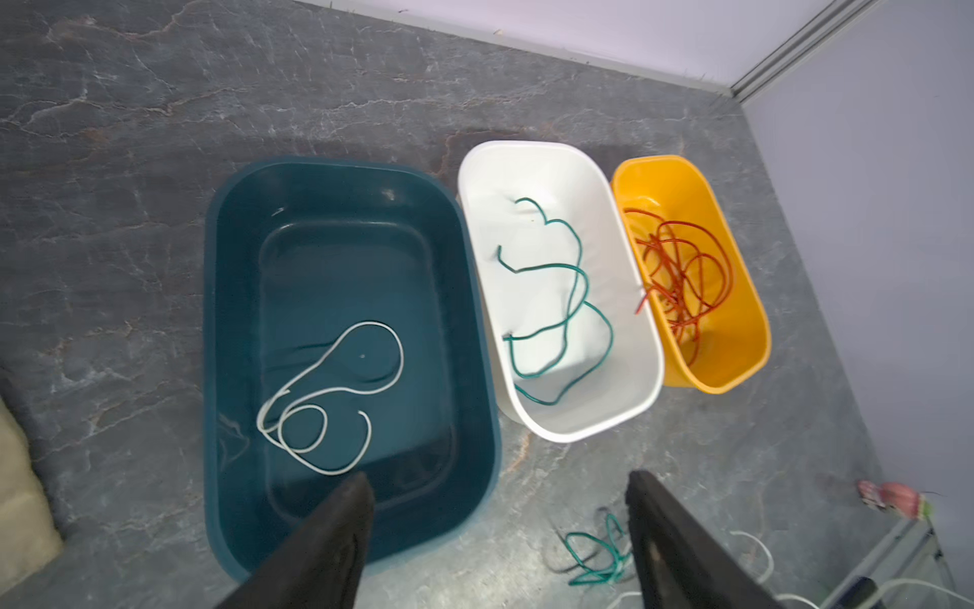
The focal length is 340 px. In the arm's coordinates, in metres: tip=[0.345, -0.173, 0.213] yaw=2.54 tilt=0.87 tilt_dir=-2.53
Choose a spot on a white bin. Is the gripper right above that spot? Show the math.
White bin: at (546, 172)
Spot straight below the gripper: (390, 453)
Error right in the picture ≈ 0.128 m
Error up in the picture ≈ 0.250 m
Picture right, in the arm's axes = (cos(yaw), sin(yaw)) = (cos(2.54), sin(2.54)) = (-0.824, 0.566)
Picture up, in the arm's axes = (-sin(yaw), cos(yaw)) = (-0.566, -0.824)
Move = error right × picture right + error up × picture up = 0.128 × (-0.824, 0.566) + 0.250 × (-0.566, -0.824) = (-0.247, -0.134) m
New position = tip + move = (0.345, -0.173) + (-0.247, -0.134) = (0.098, -0.307) m
Distance to move = √((-0.247)² + (-0.134)²) = 0.281 m
Lined up (within 0.02 m)? 0.281 ≥ 0.02, so no
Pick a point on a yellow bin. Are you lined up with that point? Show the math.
Yellow bin: at (661, 184)
Spot straight below the gripper: (390, 453)
Error right in the picture ≈ 0.305 m
Error up in the picture ≈ 0.289 m
Picture right, in the arm's axes = (cos(yaw), sin(yaw)) = (cos(2.54), sin(2.54)) = (-0.824, 0.566)
Picture up, in the arm's axes = (-sin(yaw), cos(yaw)) = (-0.566, -0.824)
Move = error right × picture right + error up × picture up = 0.305 × (-0.824, 0.566) + 0.289 × (-0.566, -0.824) = (-0.415, -0.066) m
New position = tip + move = (0.345, -0.173) + (-0.415, -0.066) = (-0.070, -0.239) m
Distance to move = √((-0.415)² + (-0.066)²) = 0.420 m
Lined up (within 0.02 m)? 0.420 ≥ 0.02, so no
